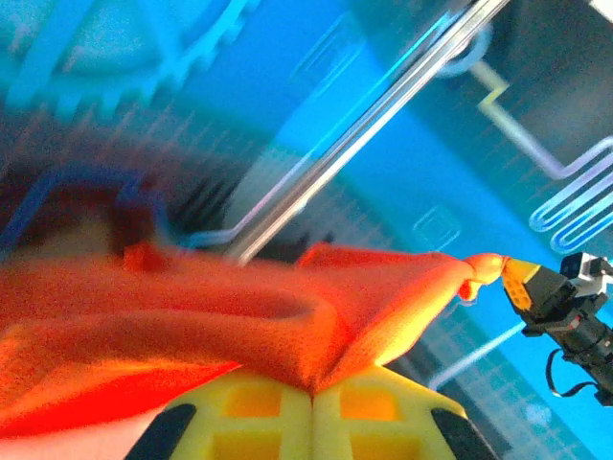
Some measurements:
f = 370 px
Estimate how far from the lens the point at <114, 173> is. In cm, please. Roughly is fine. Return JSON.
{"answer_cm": 40}

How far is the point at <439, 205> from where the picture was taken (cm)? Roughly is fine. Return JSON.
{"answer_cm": 75}

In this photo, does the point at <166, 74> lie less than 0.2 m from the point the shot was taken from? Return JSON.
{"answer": false}

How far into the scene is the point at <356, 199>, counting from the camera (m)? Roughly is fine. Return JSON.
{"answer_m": 0.81}

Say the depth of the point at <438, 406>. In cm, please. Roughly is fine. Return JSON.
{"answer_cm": 6}

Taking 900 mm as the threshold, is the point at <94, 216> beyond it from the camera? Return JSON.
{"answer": false}

